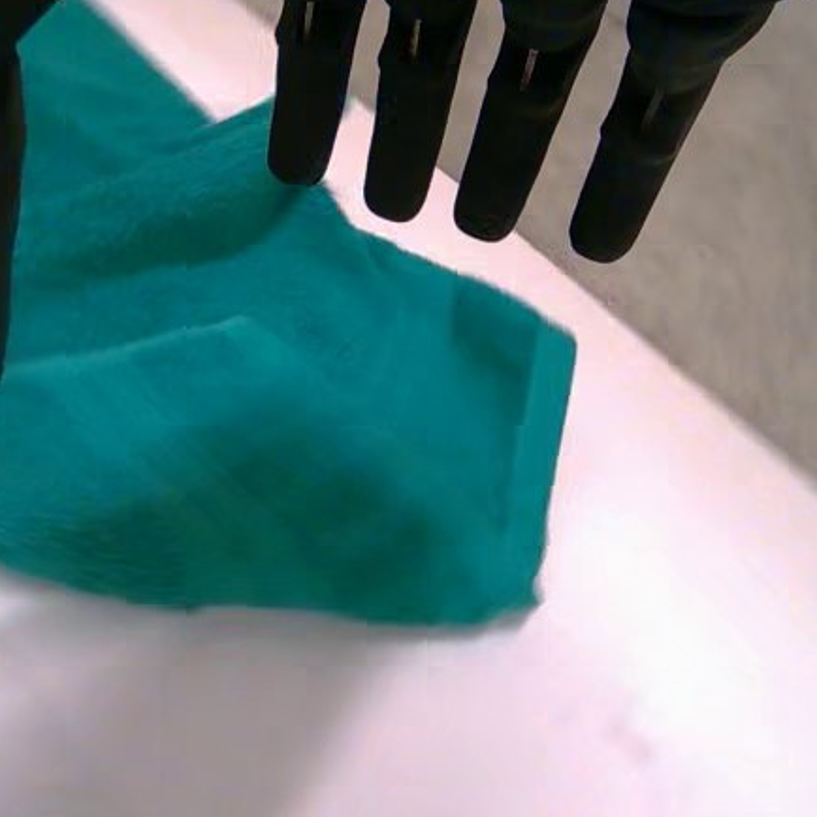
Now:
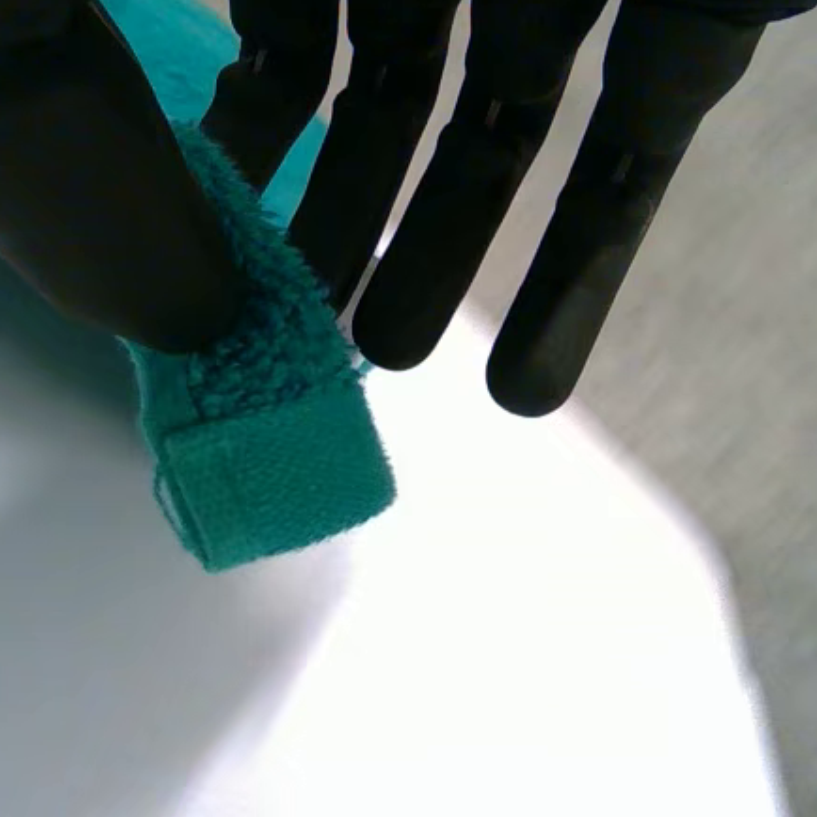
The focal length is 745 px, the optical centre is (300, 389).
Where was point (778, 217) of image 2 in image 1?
out of view
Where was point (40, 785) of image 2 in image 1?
out of view
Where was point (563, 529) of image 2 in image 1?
out of view
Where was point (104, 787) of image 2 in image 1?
out of view
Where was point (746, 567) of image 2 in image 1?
out of view
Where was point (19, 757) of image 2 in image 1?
out of view
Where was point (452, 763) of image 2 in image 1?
out of view
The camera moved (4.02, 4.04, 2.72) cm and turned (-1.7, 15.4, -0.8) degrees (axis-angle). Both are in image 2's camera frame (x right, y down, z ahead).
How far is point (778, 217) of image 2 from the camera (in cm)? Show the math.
In image 1: out of view, so can't triangulate
Depth ≈ 50.2 cm
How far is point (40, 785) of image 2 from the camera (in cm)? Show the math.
In image 1: out of view, so can't triangulate
Depth ≈ 16.4 cm
